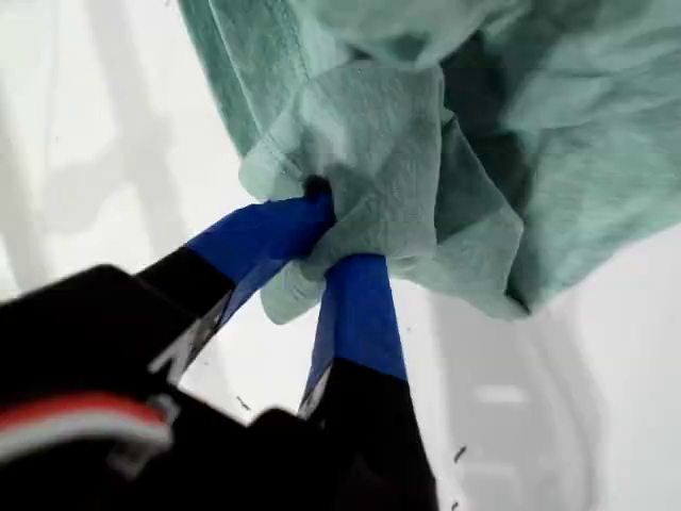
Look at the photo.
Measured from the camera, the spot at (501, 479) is thirty-one centimetres away.
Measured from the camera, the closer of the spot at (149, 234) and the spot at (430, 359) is the spot at (430, 359).
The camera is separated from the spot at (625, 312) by twenty-six centimetres.
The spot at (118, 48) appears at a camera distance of thirty-five centimetres.
